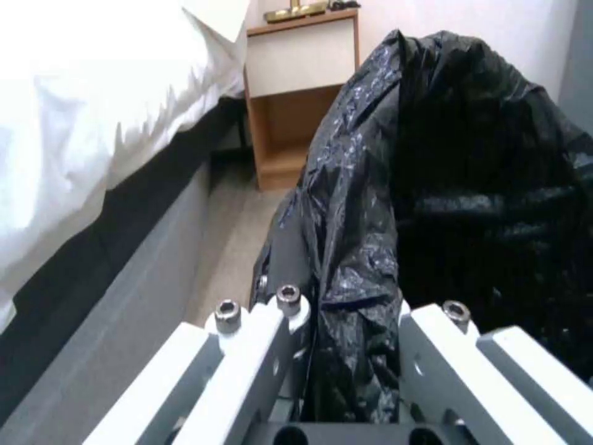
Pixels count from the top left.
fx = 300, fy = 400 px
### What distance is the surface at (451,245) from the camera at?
~216 mm.

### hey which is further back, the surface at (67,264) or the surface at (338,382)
The surface at (67,264).

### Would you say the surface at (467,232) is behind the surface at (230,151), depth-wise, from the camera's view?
No.

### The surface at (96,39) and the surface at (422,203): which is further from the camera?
The surface at (96,39).

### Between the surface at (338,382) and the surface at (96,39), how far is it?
~480 mm.

